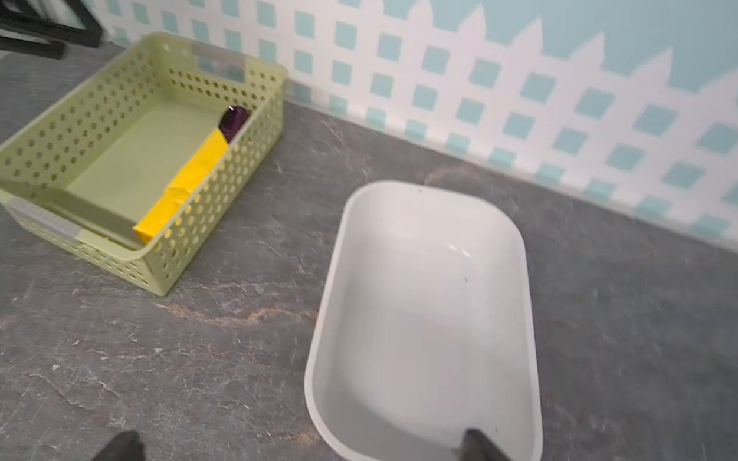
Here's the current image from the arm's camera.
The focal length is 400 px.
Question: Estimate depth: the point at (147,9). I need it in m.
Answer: Roughly 0.590 meters.

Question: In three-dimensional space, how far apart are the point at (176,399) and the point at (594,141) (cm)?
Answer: Roughly 52.9 centimeters.

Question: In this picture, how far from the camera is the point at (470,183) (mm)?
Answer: Roughly 519 millimeters.

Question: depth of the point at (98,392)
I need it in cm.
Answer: Roughly 30.3 centimeters.

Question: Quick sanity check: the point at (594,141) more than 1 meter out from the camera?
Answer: No.

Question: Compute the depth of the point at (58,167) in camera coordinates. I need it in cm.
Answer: Roughly 39.8 centimeters.

